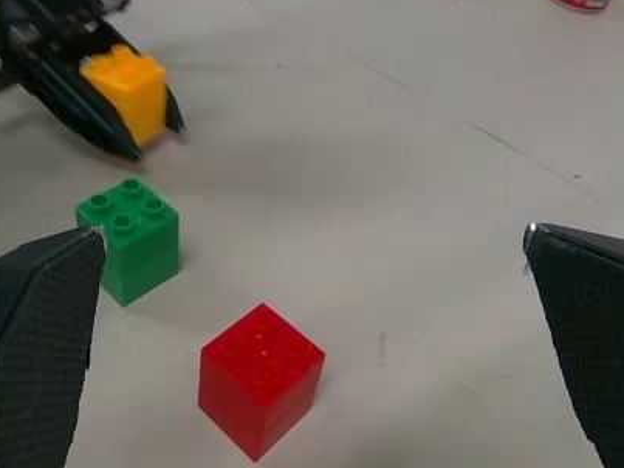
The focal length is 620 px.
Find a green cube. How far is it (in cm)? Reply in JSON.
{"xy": [138, 222], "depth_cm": 24.2}
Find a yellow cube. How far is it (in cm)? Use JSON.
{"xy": [129, 78], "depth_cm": 29.1}
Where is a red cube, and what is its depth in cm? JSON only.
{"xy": [259, 369], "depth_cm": 19.6}
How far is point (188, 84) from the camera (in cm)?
38.3
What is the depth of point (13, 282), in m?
0.072
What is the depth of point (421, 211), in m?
0.315
